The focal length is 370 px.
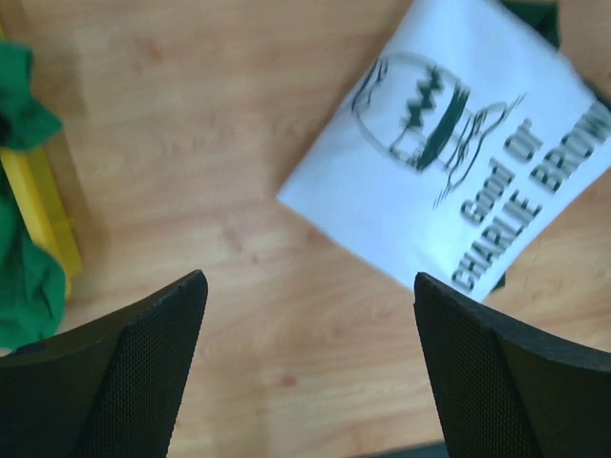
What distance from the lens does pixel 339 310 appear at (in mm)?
389

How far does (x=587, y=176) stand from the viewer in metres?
0.331

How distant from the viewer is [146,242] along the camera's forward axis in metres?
0.361

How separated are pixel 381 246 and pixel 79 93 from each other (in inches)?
11.86

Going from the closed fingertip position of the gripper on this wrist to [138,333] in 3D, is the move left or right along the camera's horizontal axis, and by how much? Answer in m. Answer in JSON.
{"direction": "left", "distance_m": 0.042}

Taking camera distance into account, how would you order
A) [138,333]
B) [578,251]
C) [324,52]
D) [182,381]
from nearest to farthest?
1. [138,333]
2. [182,381]
3. [324,52]
4. [578,251]

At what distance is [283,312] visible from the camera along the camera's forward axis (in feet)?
1.264

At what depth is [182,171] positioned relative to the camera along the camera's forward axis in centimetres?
34.8

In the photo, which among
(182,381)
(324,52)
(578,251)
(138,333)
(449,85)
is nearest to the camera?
(138,333)

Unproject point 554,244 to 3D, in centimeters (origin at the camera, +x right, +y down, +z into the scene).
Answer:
(25.5, 1.4, 38.7)

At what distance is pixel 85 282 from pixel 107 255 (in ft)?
0.123

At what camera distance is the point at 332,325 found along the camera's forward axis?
0.392m

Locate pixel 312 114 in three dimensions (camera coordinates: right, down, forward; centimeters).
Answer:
(0.1, -10.9, 34.4)

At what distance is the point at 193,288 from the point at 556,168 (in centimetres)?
33.6

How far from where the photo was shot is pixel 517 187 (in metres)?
0.337

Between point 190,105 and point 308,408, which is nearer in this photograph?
point 190,105

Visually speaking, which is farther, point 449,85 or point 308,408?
point 308,408

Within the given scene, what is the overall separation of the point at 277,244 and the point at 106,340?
28.9cm

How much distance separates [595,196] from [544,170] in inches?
3.79

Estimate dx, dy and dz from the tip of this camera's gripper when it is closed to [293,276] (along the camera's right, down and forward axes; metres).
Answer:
(-0.017, 0.025, 0.228)

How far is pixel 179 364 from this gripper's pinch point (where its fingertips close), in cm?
5.6

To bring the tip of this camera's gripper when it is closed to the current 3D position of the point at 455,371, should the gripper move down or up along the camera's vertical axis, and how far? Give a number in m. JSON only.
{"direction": "down", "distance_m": 0.020}

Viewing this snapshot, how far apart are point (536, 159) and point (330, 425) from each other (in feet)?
1.138

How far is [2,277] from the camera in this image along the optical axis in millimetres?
297

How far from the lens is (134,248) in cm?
36.2

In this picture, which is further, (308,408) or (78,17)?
(308,408)

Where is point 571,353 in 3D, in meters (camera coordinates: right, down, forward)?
(0.051, 0.024, 0.073)
